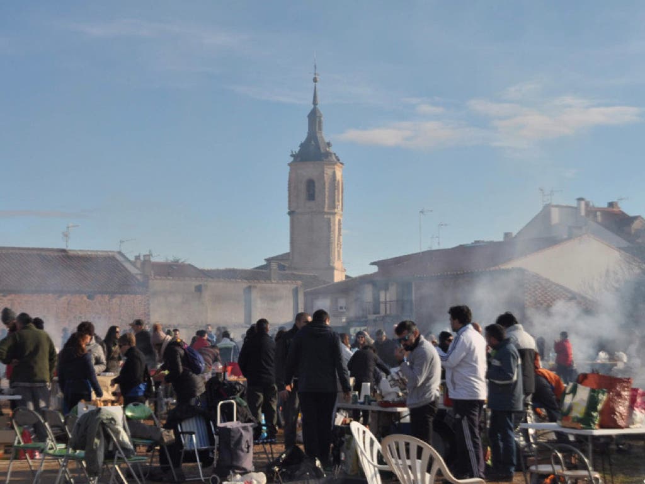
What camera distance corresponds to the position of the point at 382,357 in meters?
19.4

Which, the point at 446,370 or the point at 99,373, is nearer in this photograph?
the point at 446,370

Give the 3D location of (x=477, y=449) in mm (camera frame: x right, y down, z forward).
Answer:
(1571, 2102, 9984)

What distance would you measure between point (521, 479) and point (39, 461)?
19.8 ft

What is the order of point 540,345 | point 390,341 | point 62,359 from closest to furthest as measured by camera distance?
point 62,359 → point 390,341 → point 540,345

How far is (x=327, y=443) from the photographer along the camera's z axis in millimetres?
10859

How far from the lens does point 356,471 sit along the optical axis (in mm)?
10219

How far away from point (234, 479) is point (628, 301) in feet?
126

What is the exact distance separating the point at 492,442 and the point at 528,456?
56cm

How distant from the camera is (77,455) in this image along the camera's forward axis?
29.9 feet

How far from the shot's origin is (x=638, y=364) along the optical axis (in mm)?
31047

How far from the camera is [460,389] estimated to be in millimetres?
9977

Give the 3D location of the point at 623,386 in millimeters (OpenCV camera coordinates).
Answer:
(2650, 1271, 8641)

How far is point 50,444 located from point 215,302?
6436 centimetres

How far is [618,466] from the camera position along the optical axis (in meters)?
11.9

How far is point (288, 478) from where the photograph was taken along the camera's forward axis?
10297 millimetres

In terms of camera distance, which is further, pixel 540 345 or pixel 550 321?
pixel 550 321

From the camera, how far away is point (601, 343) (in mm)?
38531

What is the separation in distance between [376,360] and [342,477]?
3597 mm

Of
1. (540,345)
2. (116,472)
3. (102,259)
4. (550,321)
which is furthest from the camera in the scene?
(102,259)

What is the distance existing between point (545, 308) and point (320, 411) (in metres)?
32.1

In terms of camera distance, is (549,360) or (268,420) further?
(549,360)

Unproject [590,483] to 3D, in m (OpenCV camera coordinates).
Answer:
(2.21, 1.98, 8.09)
